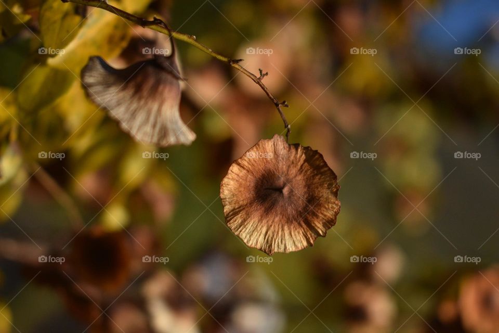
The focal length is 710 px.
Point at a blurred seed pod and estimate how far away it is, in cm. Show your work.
Pixel: (142, 95)
Endpoints: (90, 58), (195, 136)
Size in the image = √((195 − 90)² + (136 − 58)²) = 131 px
True size ≈ 2.8 cm
Distance from the camera = focal length × true size ÷ size in the image = 710 × 2.8 ÷ 131 = 15.2 cm
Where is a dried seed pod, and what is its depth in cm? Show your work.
Pixel: (279, 196)
Endpoints: (220, 196), (337, 196)
Size in the image = 337 − 220 = 117 px
True size ≈ 2.3 cm
Distance from the camera = focal length × true size ÷ size in the image = 710 × 2.3 ÷ 117 = 14.0 cm
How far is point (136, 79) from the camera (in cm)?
15.2
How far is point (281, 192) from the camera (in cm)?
14.2
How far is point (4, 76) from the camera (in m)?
0.173
